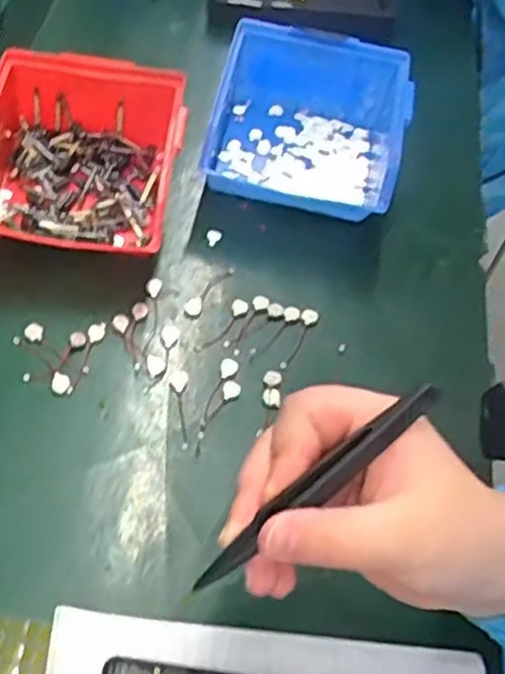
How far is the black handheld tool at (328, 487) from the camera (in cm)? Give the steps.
Opposite edges: (193, 589), (435, 387)
Actual size across the line of sight ≈ 11.7 cm
Size in pixels = √((435 − 193)² + (589 − 387)²) = 315 px
Focal length ≈ 750 px
Depth = focal length × actual size / size in pixels = 750 × 11.7 / 315 = 27.9 cm
